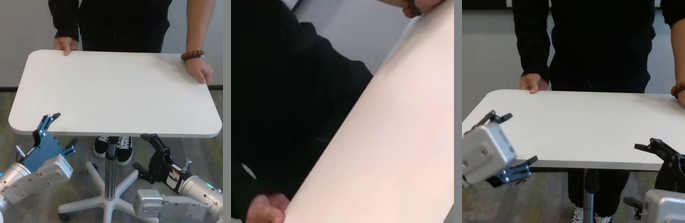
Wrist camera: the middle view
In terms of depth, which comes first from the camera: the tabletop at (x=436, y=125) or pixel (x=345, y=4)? the tabletop at (x=436, y=125)
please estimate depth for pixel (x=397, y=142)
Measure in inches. 15.7 in
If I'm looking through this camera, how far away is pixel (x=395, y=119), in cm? 45.1 cm
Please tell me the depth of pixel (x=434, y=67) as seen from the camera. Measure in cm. 45.4 cm
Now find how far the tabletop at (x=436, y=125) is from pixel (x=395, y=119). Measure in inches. 4.1 in
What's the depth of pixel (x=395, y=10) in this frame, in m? 1.516 m
